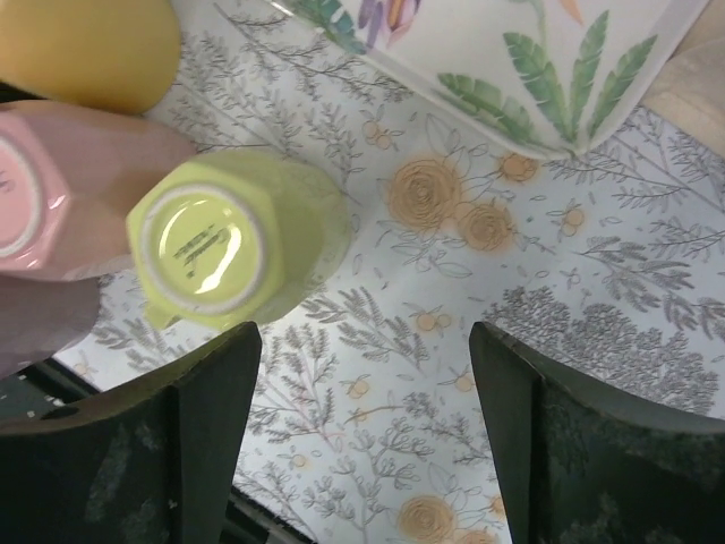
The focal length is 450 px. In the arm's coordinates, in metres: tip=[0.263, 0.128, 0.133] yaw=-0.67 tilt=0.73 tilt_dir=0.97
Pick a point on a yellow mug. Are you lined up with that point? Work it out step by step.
Yellow mug: pixel (94, 53)
Where the gripper would land if lowered vertically: (376, 278)
Error right in the image ≈ -0.124 m
Error up in the image ≈ 0.113 m
Image right, in the arm's axes = (cos(yaw), sin(yaw)) = (cos(-0.67), sin(-0.67)) = (0.784, -0.621)
Image up, in the arm's axes = (-sin(yaw), cos(yaw)) = (0.621, 0.784)
Move = error right × image right + error up × image up = -0.124 × (0.784, -0.621) + 0.113 × (0.621, 0.784) = (-0.027, 0.166) m
New position = tip + move = (0.263, 0.128) + (-0.027, 0.166) = (0.236, 0.294) m
Distance to move = √((-0.027)² + 0.166²) = 0.168 m
Lined up (within 0.02 m)? 0.168 ≥ 0.02, so no
